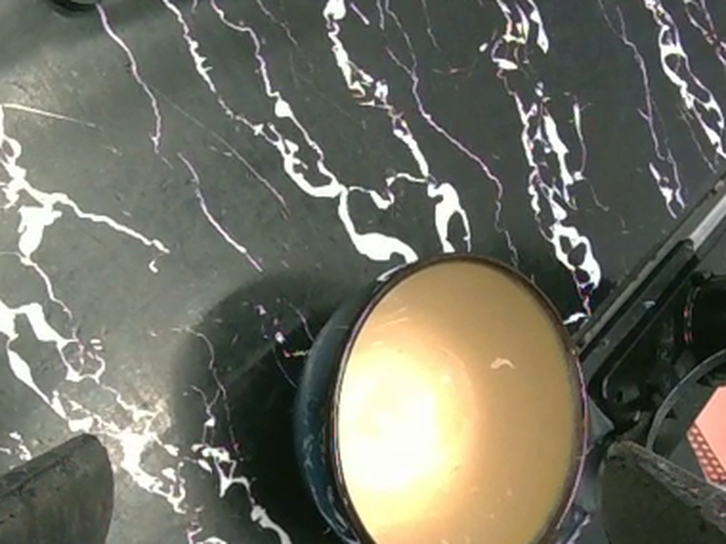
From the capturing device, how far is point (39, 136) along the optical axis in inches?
11.29

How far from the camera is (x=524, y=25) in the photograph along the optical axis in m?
0.437

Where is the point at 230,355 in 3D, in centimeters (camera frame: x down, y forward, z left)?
(3.3, 31.7, 5.1)

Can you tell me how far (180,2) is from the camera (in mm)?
325

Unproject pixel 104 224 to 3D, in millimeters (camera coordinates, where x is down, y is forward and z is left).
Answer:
(-16, 295, 91)

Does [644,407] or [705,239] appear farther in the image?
[705,239]

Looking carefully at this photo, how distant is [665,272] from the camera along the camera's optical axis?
19.06 inches

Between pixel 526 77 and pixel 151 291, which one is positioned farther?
pixel 526 77

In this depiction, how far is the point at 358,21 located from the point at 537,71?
0.375ft

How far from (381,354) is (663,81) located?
284 mm

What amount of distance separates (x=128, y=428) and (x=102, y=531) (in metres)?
0.156

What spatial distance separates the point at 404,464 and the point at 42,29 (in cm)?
21.3

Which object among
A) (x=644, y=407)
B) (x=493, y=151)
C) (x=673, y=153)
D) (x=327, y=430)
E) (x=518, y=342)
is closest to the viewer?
(x=327, y=430)

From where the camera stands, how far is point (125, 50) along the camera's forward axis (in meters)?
0.309

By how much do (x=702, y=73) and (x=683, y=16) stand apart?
37 millimetres

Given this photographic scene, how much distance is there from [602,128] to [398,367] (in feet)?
0.691

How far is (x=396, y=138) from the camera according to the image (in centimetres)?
37.8

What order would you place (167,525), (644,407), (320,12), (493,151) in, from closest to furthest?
1. (167,525)
2. (320,12)
3. (493,151)
4. (644,407)

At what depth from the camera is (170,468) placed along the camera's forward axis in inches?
11.68

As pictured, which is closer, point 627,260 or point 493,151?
point 493,151

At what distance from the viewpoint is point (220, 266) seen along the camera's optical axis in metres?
0.319

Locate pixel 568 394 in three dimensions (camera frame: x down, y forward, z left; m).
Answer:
(0.050, 0.330, -0.083)

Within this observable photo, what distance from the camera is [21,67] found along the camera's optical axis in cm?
28.7
